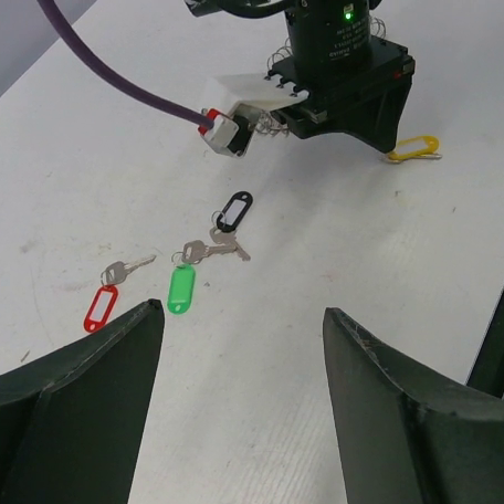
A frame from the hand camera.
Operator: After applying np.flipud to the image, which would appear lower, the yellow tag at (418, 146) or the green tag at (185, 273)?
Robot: The yellow tag.
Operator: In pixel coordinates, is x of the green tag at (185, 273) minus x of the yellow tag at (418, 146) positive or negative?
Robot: Negative.
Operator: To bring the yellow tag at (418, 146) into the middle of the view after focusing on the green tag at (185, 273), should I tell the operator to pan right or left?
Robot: Right.
